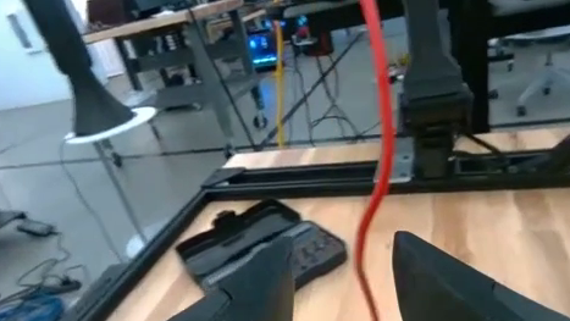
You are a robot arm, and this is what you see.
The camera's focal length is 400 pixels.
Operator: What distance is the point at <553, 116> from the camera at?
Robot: 219.2 cm.
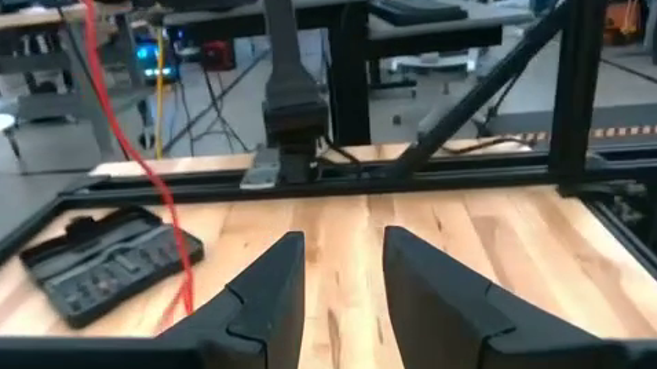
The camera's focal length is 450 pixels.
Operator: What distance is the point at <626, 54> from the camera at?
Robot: 410.7 cm.
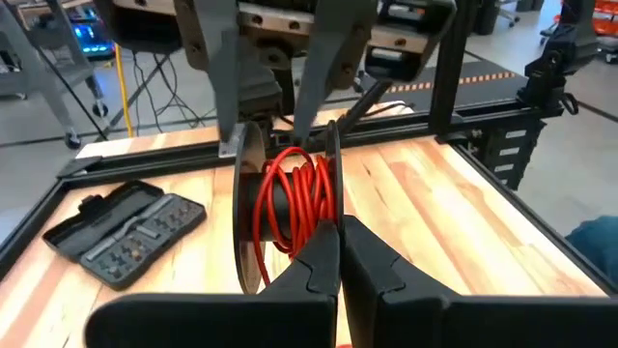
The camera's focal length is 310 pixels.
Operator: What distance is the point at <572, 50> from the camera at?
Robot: 59.1 cm.
